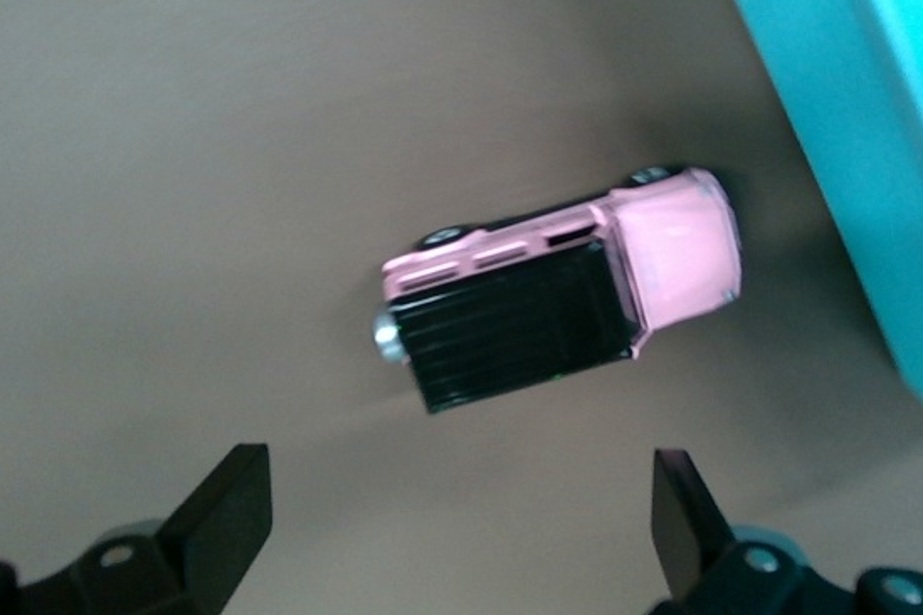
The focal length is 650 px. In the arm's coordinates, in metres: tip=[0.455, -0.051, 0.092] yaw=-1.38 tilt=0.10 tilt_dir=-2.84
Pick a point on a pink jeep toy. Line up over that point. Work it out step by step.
Pink jeep toy: pixel (511, 304)
Spot straight below the gripper: (473, 370)
Offset right in the image ≈ 0.013 m
Offset up in the image ≈ 0.023 m
Image right, in the arm's axes = (cos(yaw), sin(yaw)) = (cos(-1.38), sin(-1.38)) = (0.190, -0.982)
Image up, in the arm's axes = (-sin(yaw), cos(yaw)) = (0.982, 0.190)
Move = offset right · image right + offset up · image up = 0.013 · (0.190, -0.982) + 0.023 · (0.982, 0.190) = (0.025, -0.008) m
New position = tip + move = (0.455, -0.051) + (0.025, -0.008) = (0.480, -0.059) m
Distance to move = √(0.025² + (-0.008)²) = 0.026 m
Already lined up (within 0.02 m)? 0.026 ≥ 0.02, so no
